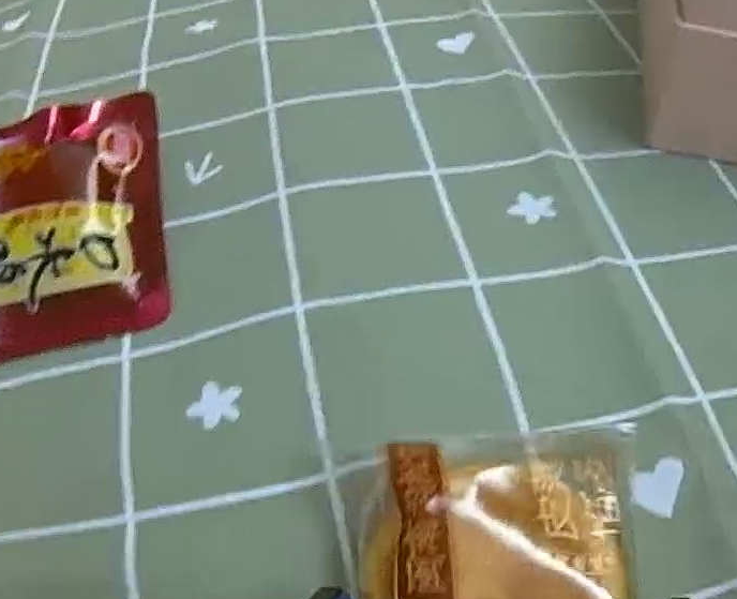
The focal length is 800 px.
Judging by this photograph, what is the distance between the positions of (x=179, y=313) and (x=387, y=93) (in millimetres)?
115

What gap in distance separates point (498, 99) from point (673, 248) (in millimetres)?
89

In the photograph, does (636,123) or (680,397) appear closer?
(680,397)

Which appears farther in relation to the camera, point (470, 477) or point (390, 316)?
point (390, 316)

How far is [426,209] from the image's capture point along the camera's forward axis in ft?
0.788

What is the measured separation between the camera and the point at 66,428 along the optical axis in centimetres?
19.6

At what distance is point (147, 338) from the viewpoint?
0.703 feet

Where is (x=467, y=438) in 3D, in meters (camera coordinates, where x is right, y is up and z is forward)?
(0.023, -0.033, 0.185)

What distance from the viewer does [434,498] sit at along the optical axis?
0.431 ft

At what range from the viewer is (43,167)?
24.1 cm

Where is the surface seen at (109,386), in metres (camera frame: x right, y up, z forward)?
(-0.069, -0.021, 0.204)

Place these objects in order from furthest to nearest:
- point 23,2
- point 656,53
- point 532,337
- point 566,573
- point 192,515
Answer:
point 23,2 > point 656,53 > point 532,337 > point 192,515 > point 566,573

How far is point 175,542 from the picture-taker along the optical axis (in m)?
0.173

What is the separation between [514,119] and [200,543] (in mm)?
176

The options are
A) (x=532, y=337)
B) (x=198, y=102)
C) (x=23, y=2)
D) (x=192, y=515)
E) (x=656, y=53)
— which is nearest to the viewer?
(x=192, y=515)

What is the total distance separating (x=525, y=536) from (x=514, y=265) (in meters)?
0.109

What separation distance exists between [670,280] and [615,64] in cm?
11.8

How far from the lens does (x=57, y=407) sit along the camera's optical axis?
0.659 ft

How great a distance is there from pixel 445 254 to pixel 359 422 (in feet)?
0.198

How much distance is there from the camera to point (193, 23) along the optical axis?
33.3 cm

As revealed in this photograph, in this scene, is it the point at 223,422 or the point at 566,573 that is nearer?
the point at 566,573

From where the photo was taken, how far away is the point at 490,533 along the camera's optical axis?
12.7 cm

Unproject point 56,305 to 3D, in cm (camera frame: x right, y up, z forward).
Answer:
(-8.9, 0.1, 21.7)
